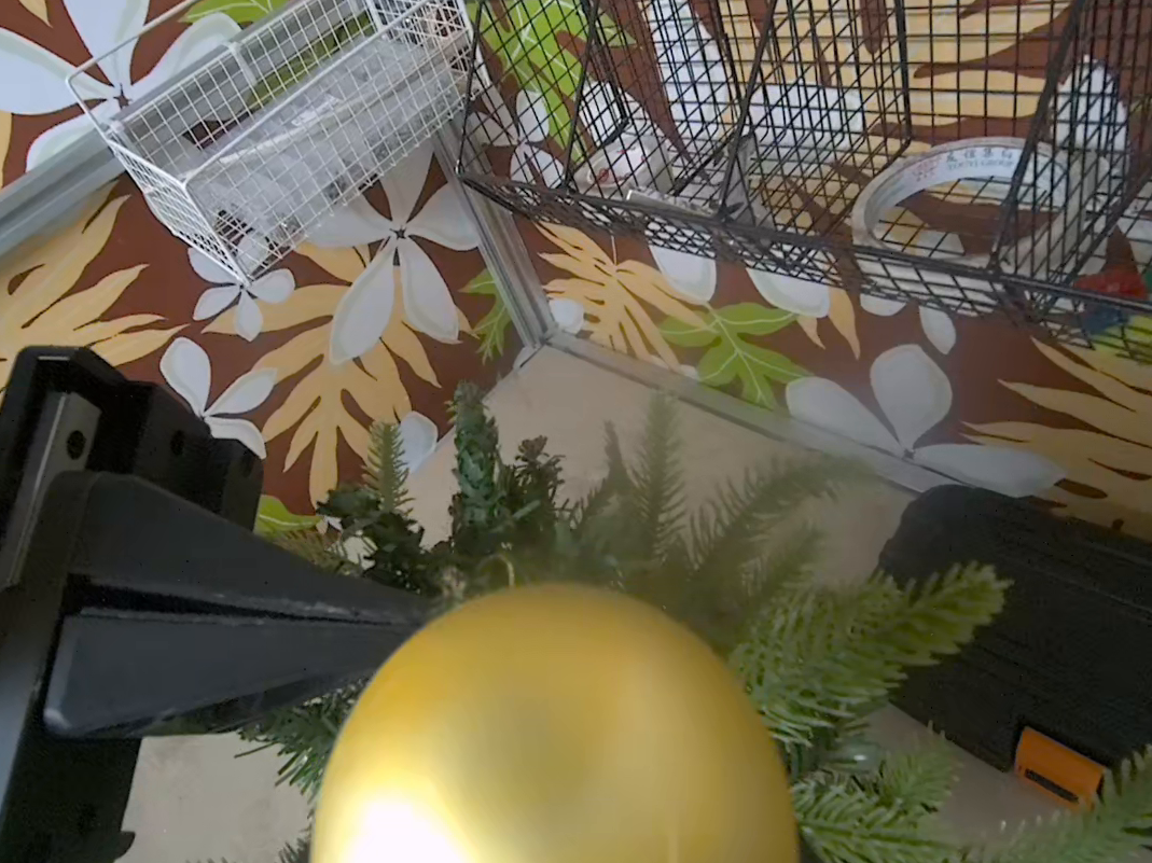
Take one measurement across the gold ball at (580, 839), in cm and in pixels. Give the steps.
Real span ≈ 5.0 cm
Opposite edges: (313, 839), (796, 839)
Span in pixels = 796 − 313 = 483 px
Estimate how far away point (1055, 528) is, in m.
0.443
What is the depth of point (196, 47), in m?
0.604
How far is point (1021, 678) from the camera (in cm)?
39.7
